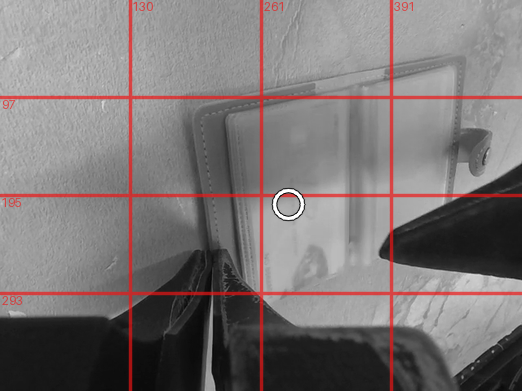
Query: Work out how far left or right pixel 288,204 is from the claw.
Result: Right by 3.3 centimetres.
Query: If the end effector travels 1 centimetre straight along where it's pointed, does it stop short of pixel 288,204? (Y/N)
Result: Y.
